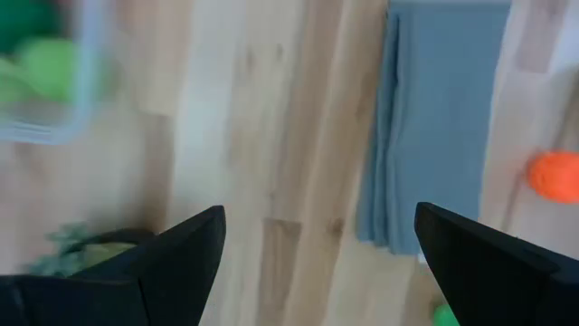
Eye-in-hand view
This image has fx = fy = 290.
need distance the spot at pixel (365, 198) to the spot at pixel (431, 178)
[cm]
6.5 cm.
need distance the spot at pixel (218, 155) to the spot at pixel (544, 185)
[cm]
32.2 cm.
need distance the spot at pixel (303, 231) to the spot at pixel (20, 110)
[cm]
27.6 cm.
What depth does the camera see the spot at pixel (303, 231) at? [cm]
29.9 cm.
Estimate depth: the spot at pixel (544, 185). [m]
0.289 m.
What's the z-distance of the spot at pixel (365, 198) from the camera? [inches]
11.7 in.
